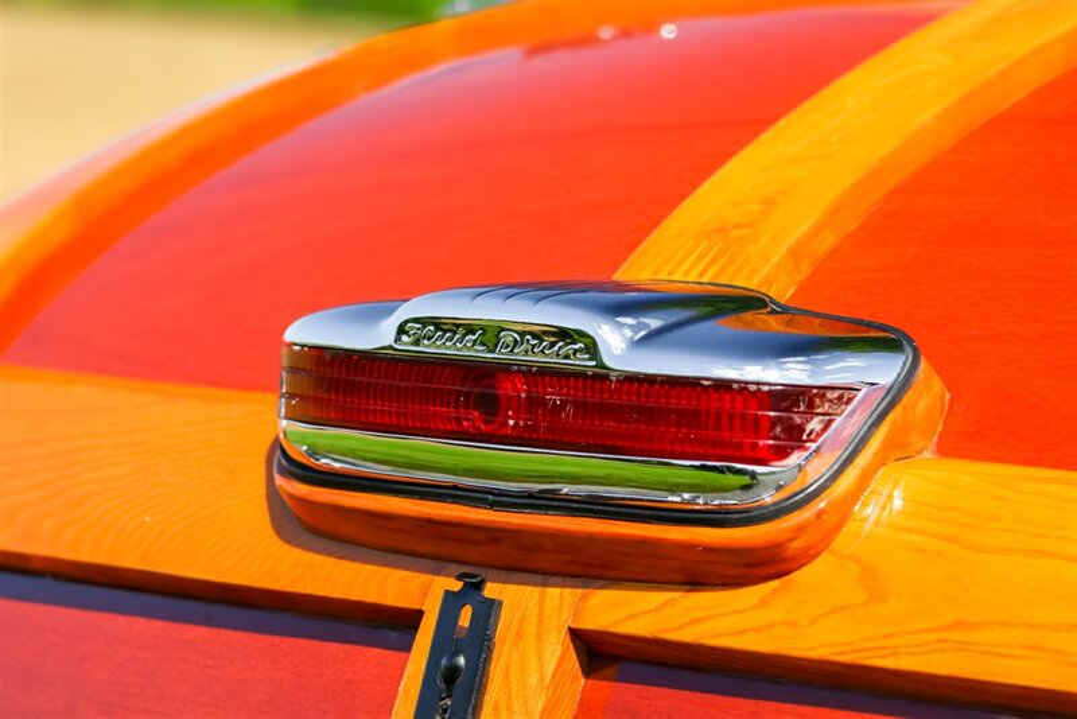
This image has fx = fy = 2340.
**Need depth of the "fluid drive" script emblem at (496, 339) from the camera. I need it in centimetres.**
It's about 77.0 centimeters away.

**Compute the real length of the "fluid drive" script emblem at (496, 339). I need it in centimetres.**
That's around 6.6 centimeters.

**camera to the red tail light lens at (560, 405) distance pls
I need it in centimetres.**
Maybe 76.7 centimeters.

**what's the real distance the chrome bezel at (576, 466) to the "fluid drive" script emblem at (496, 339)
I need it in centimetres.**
I'd say 4.9 centimeters.

